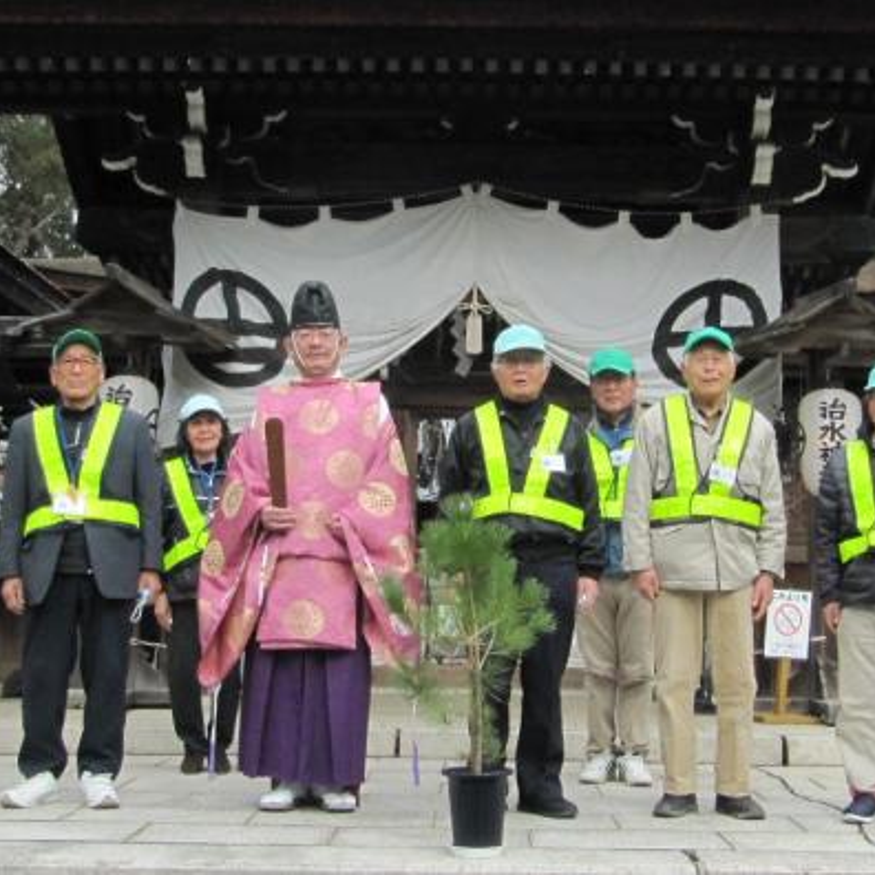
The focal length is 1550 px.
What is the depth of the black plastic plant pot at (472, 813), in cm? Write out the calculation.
Edges: (468, 766), (468, 852)
Real span ≈ 25.8 cm
Span in the image = 852 - 766 = 86 px
Distance from the camera = focal length × real span / span in the image = 1550 × 25.8 / 86 = 465.0 cm
